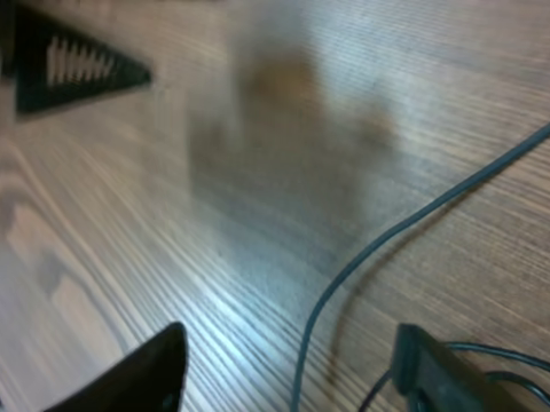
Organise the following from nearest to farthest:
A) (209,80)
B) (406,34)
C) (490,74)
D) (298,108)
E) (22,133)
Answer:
(490,74) < (406,34) < (298,108) < (209,80) < (22,133)

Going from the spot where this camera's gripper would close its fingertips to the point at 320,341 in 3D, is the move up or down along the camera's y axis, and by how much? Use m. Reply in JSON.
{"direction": "down", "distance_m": 0.044}

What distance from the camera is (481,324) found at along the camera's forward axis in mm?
169

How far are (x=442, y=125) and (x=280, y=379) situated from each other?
17.4 cm

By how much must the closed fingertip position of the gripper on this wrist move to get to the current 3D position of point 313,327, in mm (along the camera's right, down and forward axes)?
(17, 37, 123)

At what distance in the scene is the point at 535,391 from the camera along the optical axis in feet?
0.508

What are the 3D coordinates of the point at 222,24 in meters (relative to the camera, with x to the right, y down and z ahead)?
(-0.039, -0.137, 0.281)

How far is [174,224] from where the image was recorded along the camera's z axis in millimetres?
289

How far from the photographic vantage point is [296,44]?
9.56 inches

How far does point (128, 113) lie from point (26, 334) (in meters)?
0.255

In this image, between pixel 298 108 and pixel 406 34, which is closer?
pixel 406 34

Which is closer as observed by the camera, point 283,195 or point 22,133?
point 283,195

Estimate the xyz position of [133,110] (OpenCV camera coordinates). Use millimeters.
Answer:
(-123, -84, 332)

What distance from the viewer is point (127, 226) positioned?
1.052 feet

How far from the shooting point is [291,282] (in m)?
0.228

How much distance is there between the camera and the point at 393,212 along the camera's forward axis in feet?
0.648

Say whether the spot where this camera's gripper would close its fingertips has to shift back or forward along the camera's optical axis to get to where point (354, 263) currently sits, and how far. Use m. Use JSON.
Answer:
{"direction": "forward", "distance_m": 0.112}

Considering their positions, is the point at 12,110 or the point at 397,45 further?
the point at 12,110

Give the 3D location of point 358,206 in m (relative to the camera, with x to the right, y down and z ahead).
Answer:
(0.047, 0.000, 0.209)

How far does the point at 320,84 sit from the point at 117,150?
0.663 feet

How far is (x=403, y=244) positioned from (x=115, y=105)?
0.287 meters

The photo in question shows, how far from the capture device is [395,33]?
0.675 ft

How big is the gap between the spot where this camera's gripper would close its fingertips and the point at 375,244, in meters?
0.116

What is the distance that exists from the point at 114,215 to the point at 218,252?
0.125 meters

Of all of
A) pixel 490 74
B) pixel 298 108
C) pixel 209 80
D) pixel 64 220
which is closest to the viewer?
pixel 490 74

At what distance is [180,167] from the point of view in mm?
291

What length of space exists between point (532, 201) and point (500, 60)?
71 mm
